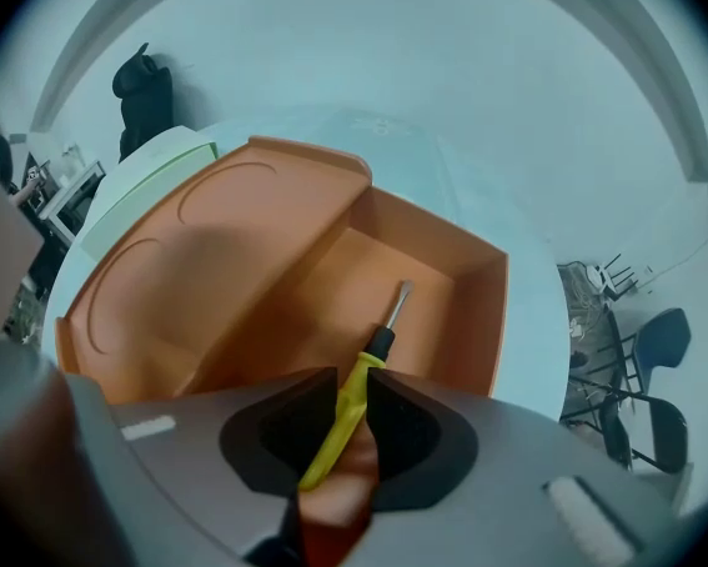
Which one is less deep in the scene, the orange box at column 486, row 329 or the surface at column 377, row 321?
orange box at column 486, row 329
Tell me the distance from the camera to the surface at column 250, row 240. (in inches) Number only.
4.1
